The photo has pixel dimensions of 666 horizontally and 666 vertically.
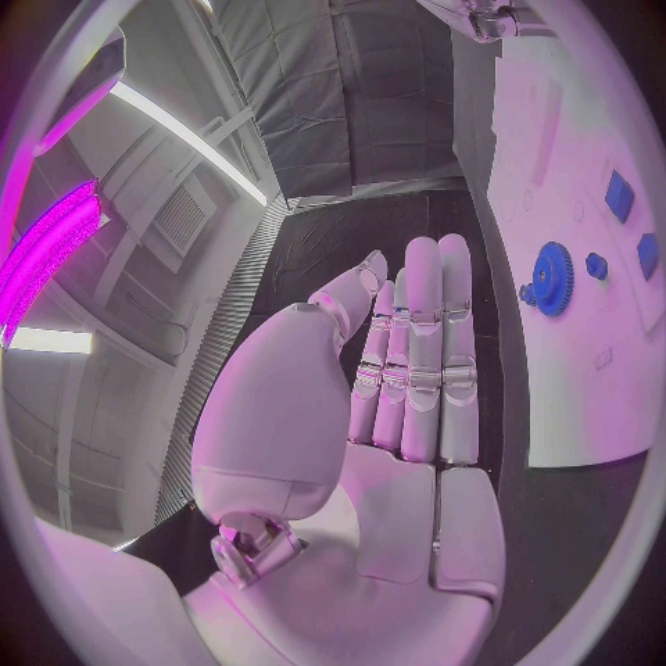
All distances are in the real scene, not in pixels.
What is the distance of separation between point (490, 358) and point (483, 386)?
97 mm

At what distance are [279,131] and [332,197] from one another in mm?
574

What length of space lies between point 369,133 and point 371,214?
422 millimetres

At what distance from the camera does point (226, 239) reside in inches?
69.62

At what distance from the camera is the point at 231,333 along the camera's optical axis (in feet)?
3.834

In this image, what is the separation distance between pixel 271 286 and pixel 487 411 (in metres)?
1.246

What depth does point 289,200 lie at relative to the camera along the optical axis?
5.228 ft

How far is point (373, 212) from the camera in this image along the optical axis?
3.613ft

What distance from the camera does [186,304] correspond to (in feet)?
4.822

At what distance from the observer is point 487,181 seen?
0.872ft

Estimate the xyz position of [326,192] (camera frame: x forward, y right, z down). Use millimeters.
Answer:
(1328, -80, -892)

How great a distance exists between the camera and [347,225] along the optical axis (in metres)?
1.140

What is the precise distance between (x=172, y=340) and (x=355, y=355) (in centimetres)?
168.4

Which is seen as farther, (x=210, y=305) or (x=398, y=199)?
(x=210, y=305)

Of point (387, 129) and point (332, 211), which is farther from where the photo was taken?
point (332, 211)

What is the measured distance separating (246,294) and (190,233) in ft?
3.575

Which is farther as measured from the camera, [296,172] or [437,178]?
[296,172]

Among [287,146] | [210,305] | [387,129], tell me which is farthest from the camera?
[210,305]

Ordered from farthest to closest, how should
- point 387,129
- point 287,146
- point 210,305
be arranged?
point 210,305, point 287,146, point 387,129

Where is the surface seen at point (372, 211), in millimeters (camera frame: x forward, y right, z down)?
(1113, 230, -633)

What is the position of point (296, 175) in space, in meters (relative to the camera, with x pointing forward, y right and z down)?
(1.241, -0.312, -0.974)

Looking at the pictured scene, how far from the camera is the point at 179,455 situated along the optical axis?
0.930m

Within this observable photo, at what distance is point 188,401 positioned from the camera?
110.2 centimetres
